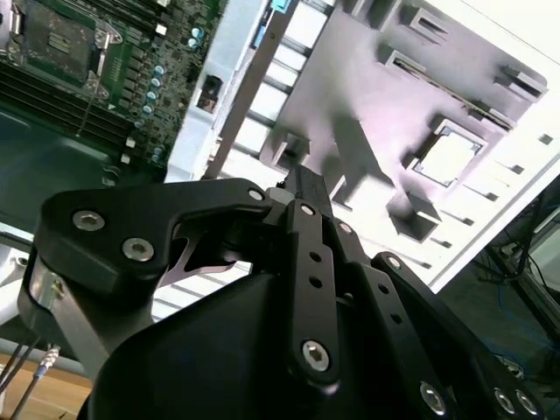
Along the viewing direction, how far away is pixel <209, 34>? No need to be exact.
~308 millimeters
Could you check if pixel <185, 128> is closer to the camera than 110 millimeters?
No
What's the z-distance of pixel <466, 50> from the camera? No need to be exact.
~318 millimeters
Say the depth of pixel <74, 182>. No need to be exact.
~321 millimeters
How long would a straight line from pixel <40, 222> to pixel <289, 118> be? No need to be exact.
~309 millimeters
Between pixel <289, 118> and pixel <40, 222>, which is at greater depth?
Pixel <289, 118>
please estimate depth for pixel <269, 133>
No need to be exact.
~374 millimeters
